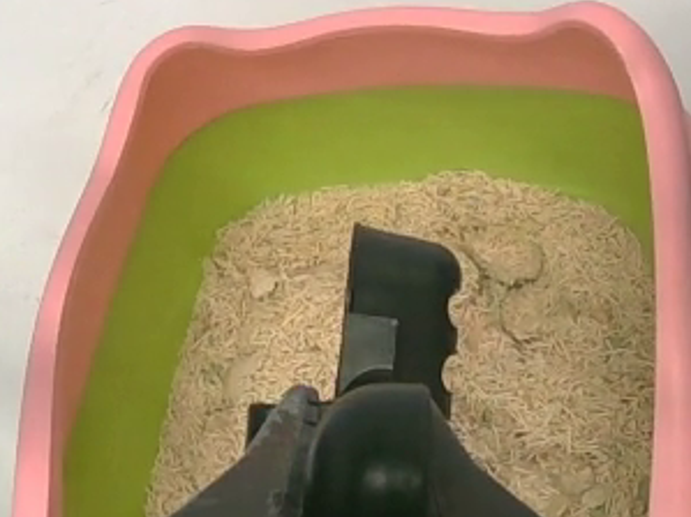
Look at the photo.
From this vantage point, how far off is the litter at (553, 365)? 16.4 inches
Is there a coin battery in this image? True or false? false
